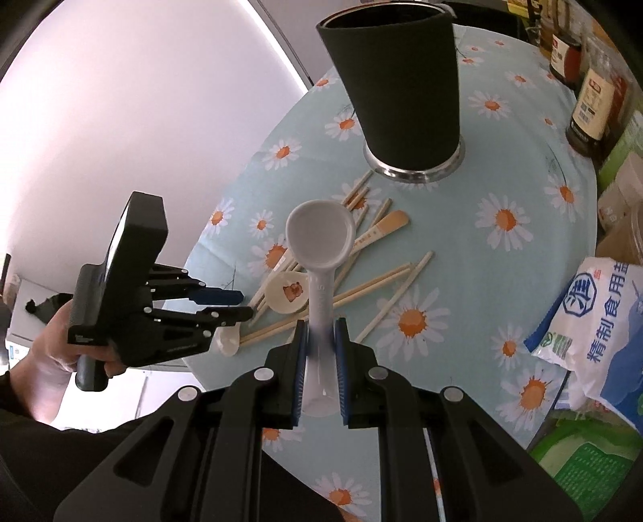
What's the z-distance of pixel (222, 243) from the camera?
(a) 31.2 cm
(b) 14.4 cm

(a) 31.2 cm

What's the z-distance of pixel (393, 313) from the camera?
(a) 20.1 cm
(b) 9.5 cm
(c) 4.5 cm

(a) 20.1 cm

What's the z-distance of pixel (200, 122) from the camera?
(a) 111.0 cm
(b) 212.0 cm

(a) 111.0 cm

What's the z-distance of pixel (474, 110) from the camera?
(a) 41.0 cm
(b) 22.4 cm

(b) 22.4 cm

What's the z-distance of pixel (391, 148) from the camera?
(a) 6.7 cm
(b) 11.8 cm
(c) 20.8 cm
(d) 36.8 cm

(c) 20.8 cm

